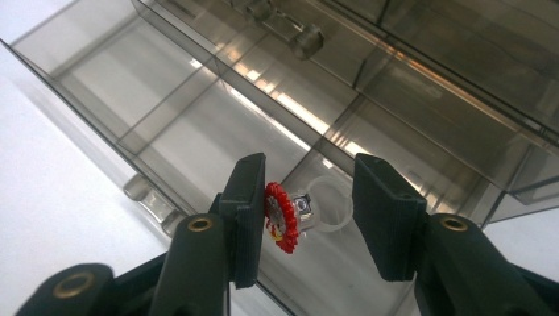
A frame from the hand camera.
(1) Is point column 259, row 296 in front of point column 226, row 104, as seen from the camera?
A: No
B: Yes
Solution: B
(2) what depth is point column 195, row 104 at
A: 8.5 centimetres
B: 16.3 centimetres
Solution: B
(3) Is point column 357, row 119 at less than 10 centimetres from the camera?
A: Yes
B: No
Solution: B
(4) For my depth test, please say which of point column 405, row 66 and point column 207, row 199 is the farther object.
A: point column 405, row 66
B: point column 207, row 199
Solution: B
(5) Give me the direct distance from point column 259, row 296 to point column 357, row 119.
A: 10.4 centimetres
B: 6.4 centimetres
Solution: A
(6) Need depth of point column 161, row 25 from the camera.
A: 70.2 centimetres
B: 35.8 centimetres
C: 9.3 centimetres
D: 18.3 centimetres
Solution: D
